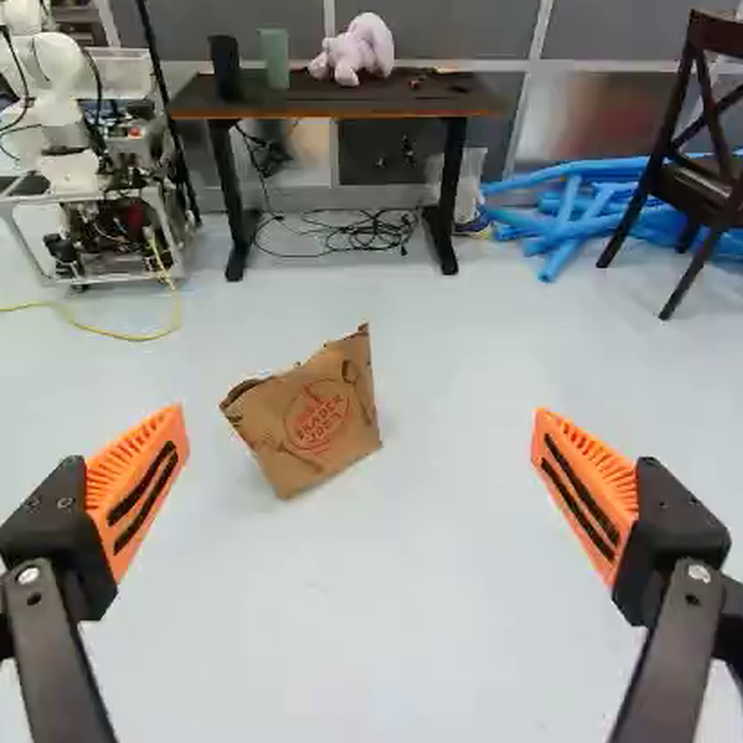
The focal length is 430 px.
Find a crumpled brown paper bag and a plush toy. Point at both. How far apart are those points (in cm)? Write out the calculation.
Crumpled brown paper bag: at (312, 412), depth ≈ 100.0 cm
Plush toy: at (357, 51), depth ≈ 150.8 cm
Difference across the image ≈ 117.6 cm
Depth difference = 150.8 − 100.0 = 50.8 cm
Distance = √(difference across the image² + depth difference²) = √(117.6² + 50.8²) = 128.1 cm
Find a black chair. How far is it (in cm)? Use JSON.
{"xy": [725, 170], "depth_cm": 131.4}
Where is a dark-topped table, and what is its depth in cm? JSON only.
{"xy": [389, 103], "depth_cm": 138.8}
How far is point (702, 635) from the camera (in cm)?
9.1
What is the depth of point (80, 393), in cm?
127.4
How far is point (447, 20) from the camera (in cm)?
172.5
